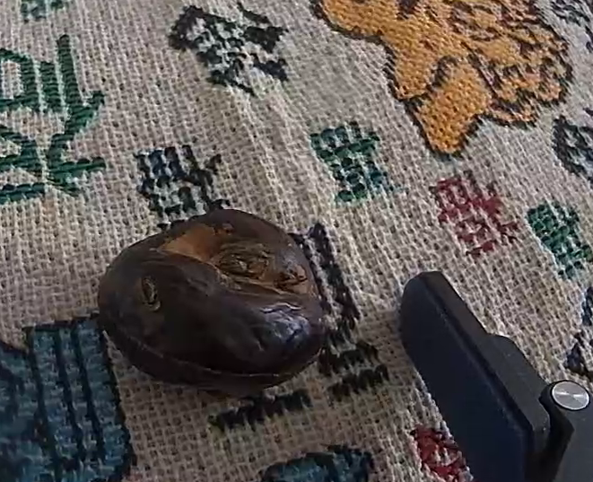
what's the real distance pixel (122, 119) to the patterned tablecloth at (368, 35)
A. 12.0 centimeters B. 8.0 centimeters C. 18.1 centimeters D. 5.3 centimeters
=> B.
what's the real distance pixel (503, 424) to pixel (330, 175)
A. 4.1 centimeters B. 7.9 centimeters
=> B.
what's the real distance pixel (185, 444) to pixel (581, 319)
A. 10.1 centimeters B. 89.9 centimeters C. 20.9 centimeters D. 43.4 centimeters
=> A.
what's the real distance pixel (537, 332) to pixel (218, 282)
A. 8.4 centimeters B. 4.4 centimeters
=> A.
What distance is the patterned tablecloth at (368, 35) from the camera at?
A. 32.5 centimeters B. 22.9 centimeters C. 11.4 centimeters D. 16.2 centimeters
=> D.
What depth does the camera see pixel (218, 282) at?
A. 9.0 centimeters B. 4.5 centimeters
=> A.
